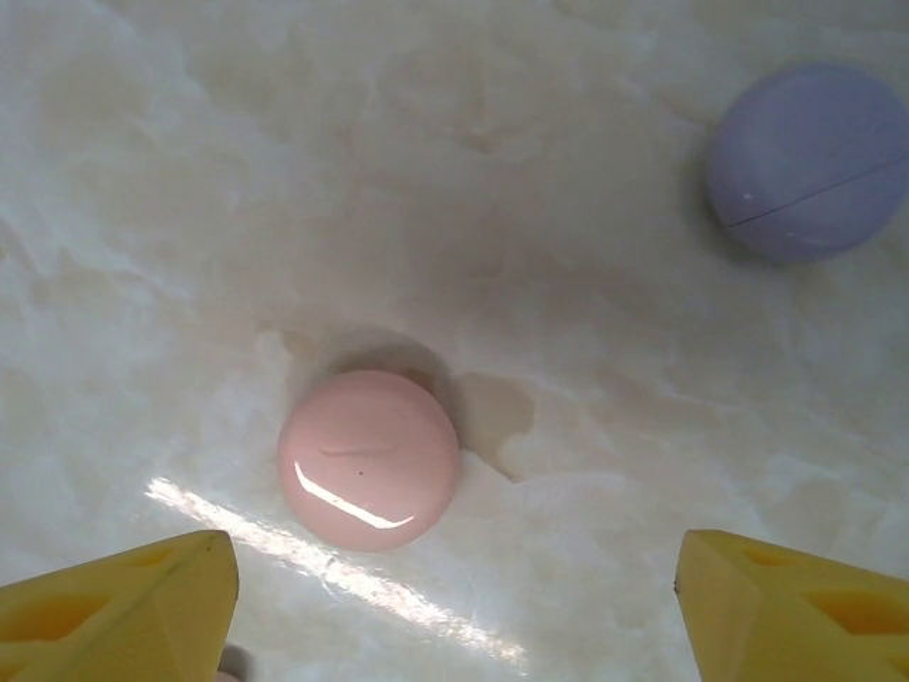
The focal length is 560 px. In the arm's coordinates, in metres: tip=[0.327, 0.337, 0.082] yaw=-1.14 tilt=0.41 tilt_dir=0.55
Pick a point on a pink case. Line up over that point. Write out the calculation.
Pink case: at (369, 459)
Going straight down, the gripper lands at: (467, 465)
Gap right in the image ≈ -0.025 m
Gap up in the image ≈ 0.003 m
Image right, in the arm's axes = (cos(yaw), sin(yaw)) = (cos(-1.14), sin(-1.14)) = (0.418, -0.909)
Image up, in the arm's axes = (-sin(yaw), cos(yaw)) = (0.909, 0.418)
Move = gap right * image right + gap up * image up = -0.025 * (0.418, -0.909) + 0.003 * (0.909, 0.418) = (-0.008, 0.024) m
Goal = tip + move = (0.327, 0.337) + (-0.008, 0.024) = (0.319, 0.361) m
Length of the move = sqrt((-0.008)^2 + 0.024^2) = 0.025 m
Already lined up (within 0.02 m)? 0.025 >= 0.02, so no
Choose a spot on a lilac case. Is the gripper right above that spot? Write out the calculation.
Lilac case: at (813, 159)
Going straight down, the gripper lands at: (467, 465)
Gap right in the image ≈ 0.086 m
Gap up in the image ≈ 0.079 m
Image right, in the arm's axes = (cos(yaw), sin(yaw)) = (cos(-1.14), sin(-1.14)) = (0.418, -0.909)
Image up, in the arm's axes = (-sin(yaw), cos(yaw)) = (0.909, 0.418)
Move = gap right * image right + gap up * image up = 0.086 * (0.418, -0.909) + 0.079 * (0.909, 0.418) = (0.108, -0.045) m
Goal = tip + move = (0.327, 0.337) + (0.108, -0.045) = (0.435, 0.292) m
Length of the move = sqrt(0.108^2 + (-0.045)^2) = 0.117 m
Lined up (within 0.02 m)? 0.117 >= 0.02, so no
